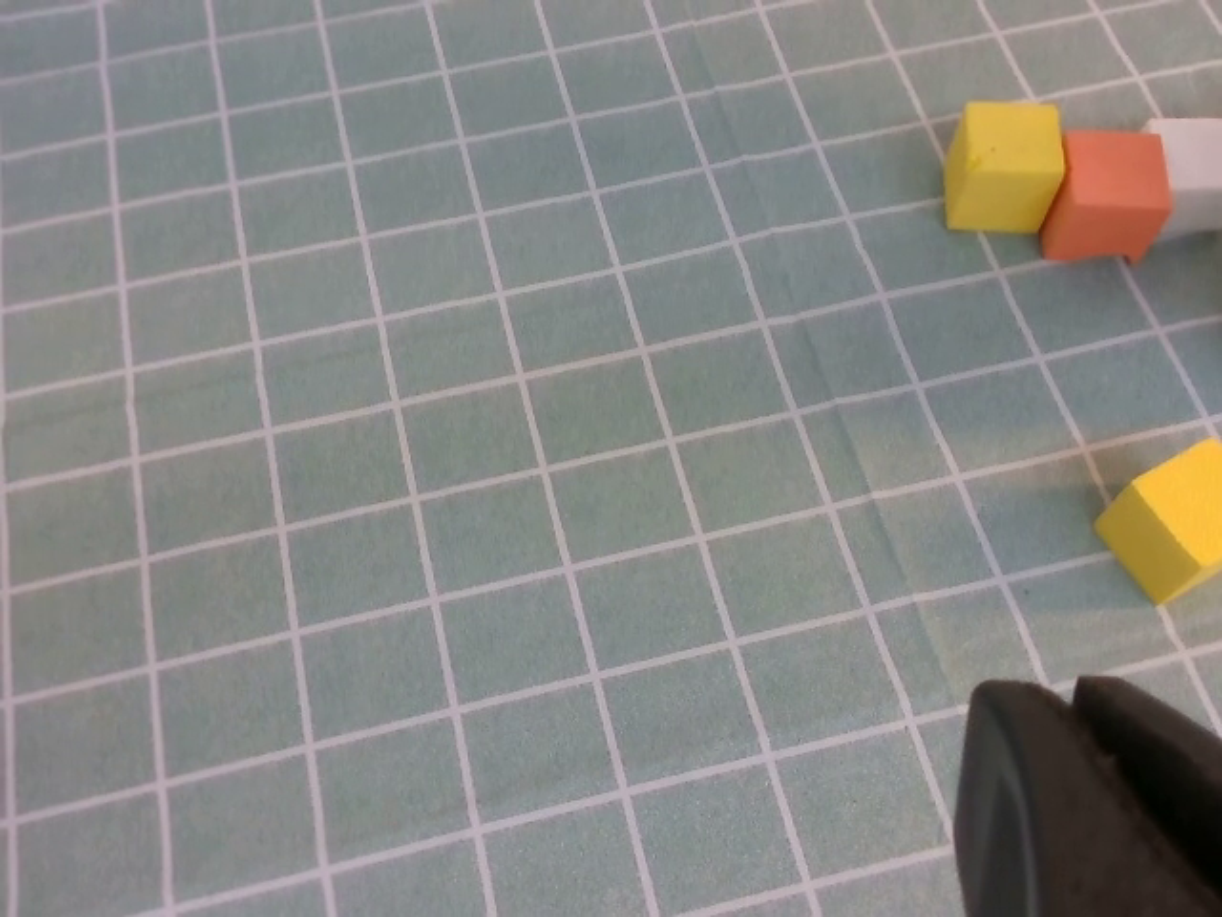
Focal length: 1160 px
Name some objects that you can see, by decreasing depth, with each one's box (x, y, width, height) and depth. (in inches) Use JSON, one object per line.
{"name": "yellow cube", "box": [945, 101, 120, 132], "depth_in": 17.2}
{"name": "red cube", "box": [1041, 130, 131, 132], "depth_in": 16.9}
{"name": "yellow cube", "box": [1096, 439, 126, 165], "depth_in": 14.6}

